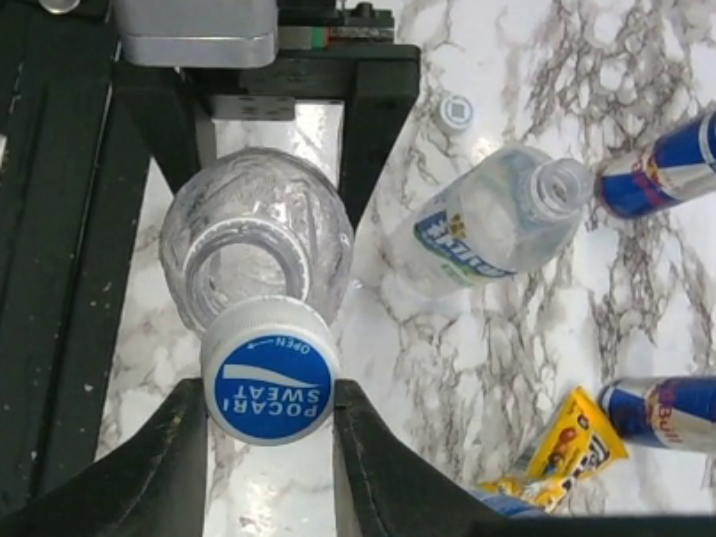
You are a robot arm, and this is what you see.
Question: Is the yellow candy packet sitting left or right of the white bottle cap at (270, 367) in the photo?
[A] left
[B] right
Answer: B

Question: depth check: moving the yellow candy packet to the white bottle cap at (270, 367), does it go closer to the camera or farther from it?
[A] closer
[B] farther
Answer: A

Question: Is the white bottle cap at (270, 367) less wide than 1 cm?
[A] No
[B] Yes
Answer: A

